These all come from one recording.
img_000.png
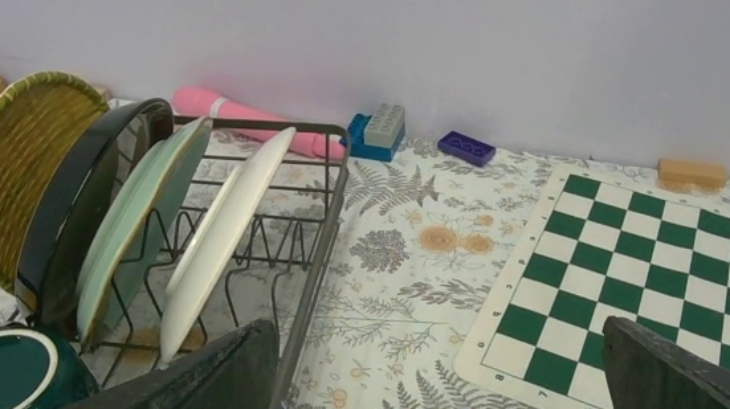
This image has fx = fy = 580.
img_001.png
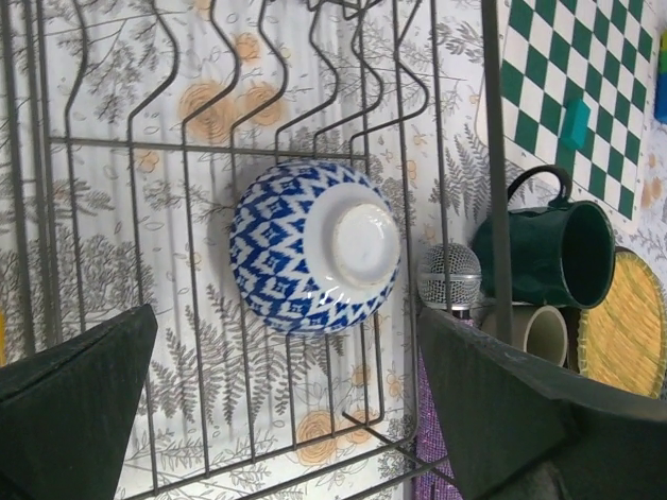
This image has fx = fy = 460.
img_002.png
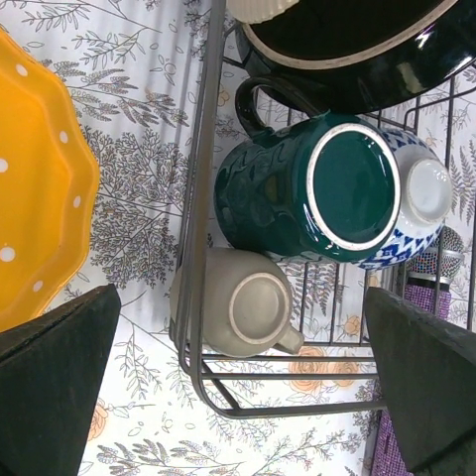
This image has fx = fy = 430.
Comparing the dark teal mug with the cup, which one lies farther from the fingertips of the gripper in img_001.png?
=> The cup.
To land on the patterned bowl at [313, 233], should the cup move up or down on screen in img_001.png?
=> Up.
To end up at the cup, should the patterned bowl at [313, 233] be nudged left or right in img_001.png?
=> Right.
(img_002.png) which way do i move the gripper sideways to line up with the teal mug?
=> Right.
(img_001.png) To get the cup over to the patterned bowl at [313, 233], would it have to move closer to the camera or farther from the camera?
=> Closer.
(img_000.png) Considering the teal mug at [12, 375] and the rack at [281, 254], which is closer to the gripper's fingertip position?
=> The teal mug.
